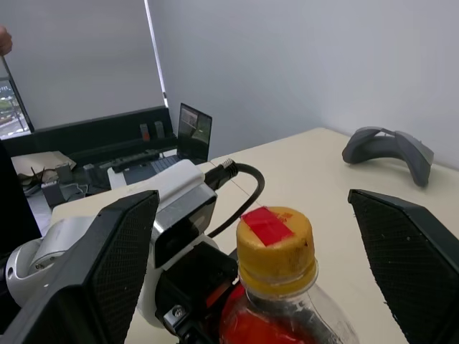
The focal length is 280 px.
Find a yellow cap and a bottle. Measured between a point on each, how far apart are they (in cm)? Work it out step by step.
Yellow cap: pixel (277, 269), depth ≈ 9.0 cm
Bottle: pixel (277, 306), depth ≈ 10.3 cm
Difference across the image ≈ 1.9 cm
Depth difference = 10.3 - 9.0 = 1.3 cm
Distance = √(difference across the image² + depth difference²) = √(1.9² + 1.3²) = 2.3 cm
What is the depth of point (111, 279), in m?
0.065
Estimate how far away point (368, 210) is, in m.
0.091
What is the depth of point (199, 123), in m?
0.908
